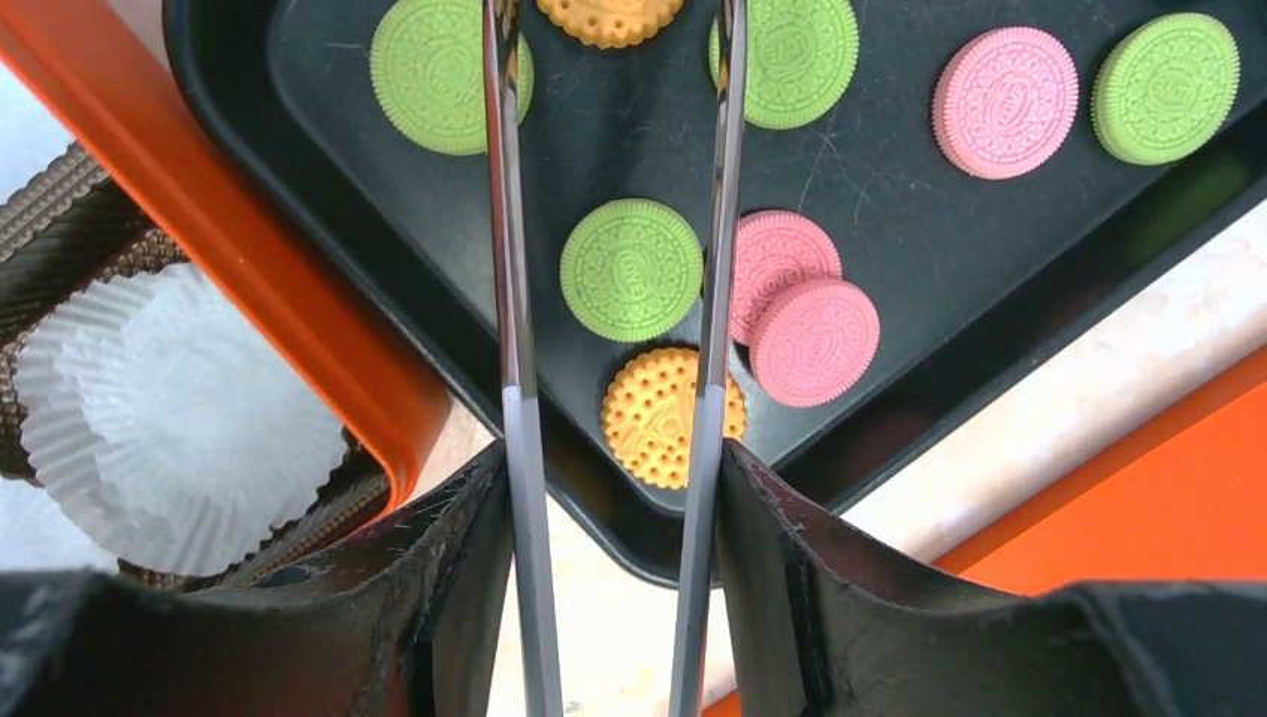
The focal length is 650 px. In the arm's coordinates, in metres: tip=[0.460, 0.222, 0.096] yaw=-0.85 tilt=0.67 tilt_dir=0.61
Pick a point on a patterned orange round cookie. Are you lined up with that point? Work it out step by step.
Patterned orange round cookie: pixel (649, 404)
Going straight down, the gripper lands at: (603, 382)
Error right in the image ≈ 0.014 m
Error up in the image ≈ -0.007 m
Image right, in the arm's axes = (cos(yaw), sin(yaw)) = (cos(-0.85), sin(-0.85)) = (0.660, -0.751)
Image up, in the arm's axes = (-sin(yaw), cos(yaw)) = (0.751, 0.660)
Move = error right × image right + error up × image up = 0.014 × (0.660, -0.751) + (-0.007) × (0.751, 0.660) = (0.004, -0.015) m
Goal = tip + move = (0.460, 0.222) + (0.004, -0.015) = (0.464, 0.207) m
Length of the move = √(0.004² + (-0.015)²) = 0.016 m
Lined up (within 0.02 m)? 0.016 < 0.02, so yes
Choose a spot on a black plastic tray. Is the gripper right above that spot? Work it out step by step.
Black plastic tray: pixel (991, 262)
Going straight down, the gripper lands at: (603, 382)
Error right in the image ≈ 0.133 m
Error up in the image ≈ 0.039 m
Image right, in the arm's axes = (cos(yaw), sin(yaw)) = (cos(-0.85), sin(-0.85)) = (0.660, -0.751)
Image up, in the arm's axes = (-sin(yaw), cos(yaw)) = (0.751, 0.660)
Move = error right × image right + error up × image up = 0.133 × (0.660, -0.751) + 0.039 × (0.751, 0.660) = (0.117, -0.074) m
Goal = tip + move = (0.460, 0.222) + (0.117, -0.074) = (0.577, 0.148) m
Length of the move = √(0.117² + (-0.074)²) = 0.138 m
Lined up (within 0.02 m)? 0.138 ≥ 0.02, so no
